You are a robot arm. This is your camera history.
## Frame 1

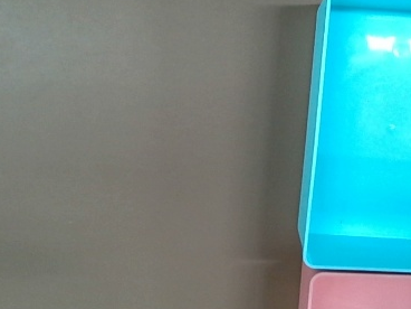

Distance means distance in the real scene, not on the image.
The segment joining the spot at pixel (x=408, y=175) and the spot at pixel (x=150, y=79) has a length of 36.4 centimeters.
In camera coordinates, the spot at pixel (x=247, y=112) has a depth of 56.4 centimeters.
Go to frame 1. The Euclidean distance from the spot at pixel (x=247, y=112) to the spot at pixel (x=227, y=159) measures 6.7 centimeters.
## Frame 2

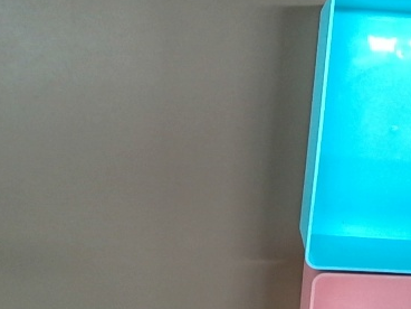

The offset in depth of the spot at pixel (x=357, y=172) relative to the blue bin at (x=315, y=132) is 7.9 centimeters.
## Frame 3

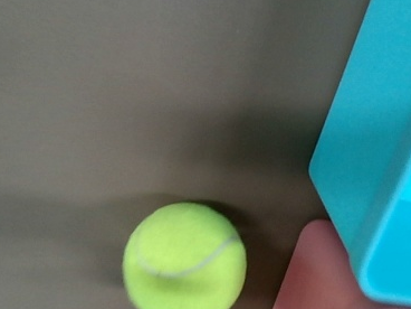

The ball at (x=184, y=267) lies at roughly 21.2 centimeters from the camera.
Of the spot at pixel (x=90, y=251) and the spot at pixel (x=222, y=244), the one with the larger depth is the spot at pixel (x=90, y=251).
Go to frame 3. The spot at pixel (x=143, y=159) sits 24.4 centimeters from the camera.
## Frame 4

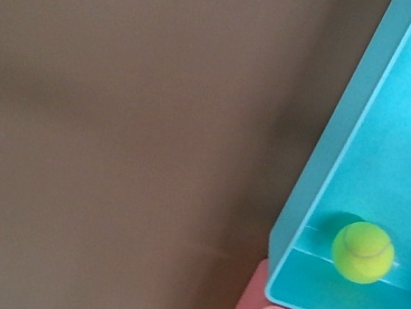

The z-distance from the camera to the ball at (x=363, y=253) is 43.8 centimeters.
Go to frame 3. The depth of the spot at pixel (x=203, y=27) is 22.2 centimeters.
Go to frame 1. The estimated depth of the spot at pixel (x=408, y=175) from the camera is 56.6 centimeters.
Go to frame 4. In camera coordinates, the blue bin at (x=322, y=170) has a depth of 38.4 centimeters.
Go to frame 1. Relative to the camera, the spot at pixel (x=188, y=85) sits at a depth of 56.3 centimeters.
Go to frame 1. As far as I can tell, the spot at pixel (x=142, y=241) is 59.4 centimeters from the camera.
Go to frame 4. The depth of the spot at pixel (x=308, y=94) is 43.9 centimeters.
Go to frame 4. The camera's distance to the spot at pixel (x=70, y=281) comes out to 54.2 centimeters.
